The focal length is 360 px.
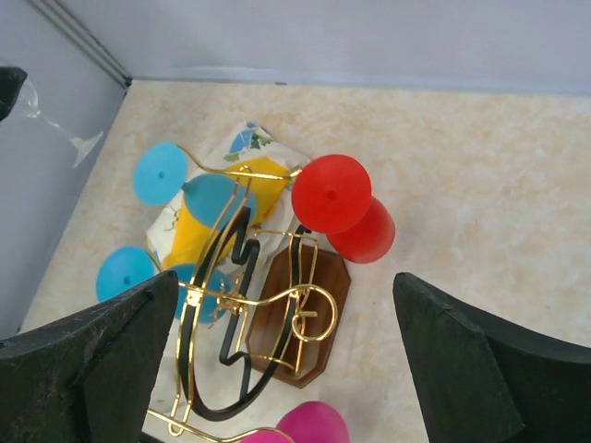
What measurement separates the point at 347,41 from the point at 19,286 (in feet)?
2.835

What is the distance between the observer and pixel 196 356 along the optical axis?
0.620 metres

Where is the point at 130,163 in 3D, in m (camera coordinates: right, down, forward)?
(-0.373, -0.138, 0.815)

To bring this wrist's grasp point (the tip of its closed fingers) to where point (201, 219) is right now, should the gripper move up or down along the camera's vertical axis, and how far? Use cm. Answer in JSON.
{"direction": "up", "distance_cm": 2.8}

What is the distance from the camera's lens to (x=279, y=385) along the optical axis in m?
0.564

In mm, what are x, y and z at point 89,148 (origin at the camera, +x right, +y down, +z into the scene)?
(-518, -192, 901)

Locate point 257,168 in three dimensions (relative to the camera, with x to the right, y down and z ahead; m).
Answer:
(-0.067, -0.098, 0.634)

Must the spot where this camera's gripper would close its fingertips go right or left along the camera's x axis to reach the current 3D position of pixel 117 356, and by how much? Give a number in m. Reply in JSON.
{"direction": "left", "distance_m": 0.044}

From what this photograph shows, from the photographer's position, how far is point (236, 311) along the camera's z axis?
0.405 metres

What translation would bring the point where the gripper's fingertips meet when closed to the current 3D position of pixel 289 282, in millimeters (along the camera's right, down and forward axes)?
(-6, 75, 442)

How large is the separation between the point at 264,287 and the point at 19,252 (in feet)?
1.931

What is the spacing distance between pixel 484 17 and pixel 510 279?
0.377m

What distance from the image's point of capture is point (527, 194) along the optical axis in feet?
1.793

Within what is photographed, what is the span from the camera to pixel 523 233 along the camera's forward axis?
53.1 cm

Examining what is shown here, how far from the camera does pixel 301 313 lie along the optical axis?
565 millimetres

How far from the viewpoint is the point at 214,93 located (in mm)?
806

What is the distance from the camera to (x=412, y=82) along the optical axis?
66.3cm

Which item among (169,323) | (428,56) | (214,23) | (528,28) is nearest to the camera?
(169,323)

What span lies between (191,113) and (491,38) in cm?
59.4

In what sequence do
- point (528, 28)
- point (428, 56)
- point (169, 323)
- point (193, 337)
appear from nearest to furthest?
point (169, 323) → point (193, 337) → point (528, 28) → point (428, 56)

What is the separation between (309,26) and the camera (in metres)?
0.622

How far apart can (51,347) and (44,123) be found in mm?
916

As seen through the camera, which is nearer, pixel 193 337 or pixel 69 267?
pixel 193 337

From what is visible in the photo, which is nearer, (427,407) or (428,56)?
(427,407)

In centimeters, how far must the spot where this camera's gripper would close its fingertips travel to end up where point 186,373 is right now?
24.0

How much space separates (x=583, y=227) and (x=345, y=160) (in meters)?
0.412

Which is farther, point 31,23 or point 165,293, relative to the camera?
point 31,23
